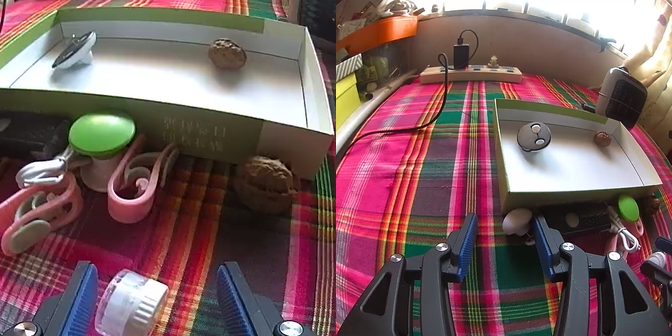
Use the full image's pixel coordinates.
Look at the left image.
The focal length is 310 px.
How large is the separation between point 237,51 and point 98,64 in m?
0.114

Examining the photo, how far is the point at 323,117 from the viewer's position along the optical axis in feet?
0.509

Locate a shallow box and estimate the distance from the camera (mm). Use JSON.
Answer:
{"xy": [106, 105], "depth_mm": 160}

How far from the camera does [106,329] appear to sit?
96 mm

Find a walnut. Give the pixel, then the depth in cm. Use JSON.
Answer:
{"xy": [228, 54], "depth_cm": 22.0}

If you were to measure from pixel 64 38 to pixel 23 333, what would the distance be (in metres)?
0.297

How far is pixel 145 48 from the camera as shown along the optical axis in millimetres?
265

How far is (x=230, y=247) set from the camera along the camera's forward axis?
0.138m

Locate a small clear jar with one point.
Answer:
(132, 307)

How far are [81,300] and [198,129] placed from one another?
0.329ft

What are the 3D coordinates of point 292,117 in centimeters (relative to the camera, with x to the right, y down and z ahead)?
(8.4, -3.5, 19.7)

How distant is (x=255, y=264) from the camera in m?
0.131

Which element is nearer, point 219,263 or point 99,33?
point 219,263

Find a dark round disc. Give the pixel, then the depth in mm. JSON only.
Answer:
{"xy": [73, 51], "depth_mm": 230}

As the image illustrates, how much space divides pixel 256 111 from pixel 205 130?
2.51 inches

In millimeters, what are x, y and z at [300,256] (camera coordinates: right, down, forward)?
(62, 40, 132)

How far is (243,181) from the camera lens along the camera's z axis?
141 mm

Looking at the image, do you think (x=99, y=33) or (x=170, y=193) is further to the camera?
(x=99, y=33)

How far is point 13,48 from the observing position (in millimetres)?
227

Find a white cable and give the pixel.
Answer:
[43, 173]

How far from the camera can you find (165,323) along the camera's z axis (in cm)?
11.4

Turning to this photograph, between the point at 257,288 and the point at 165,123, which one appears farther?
the point at 165,123
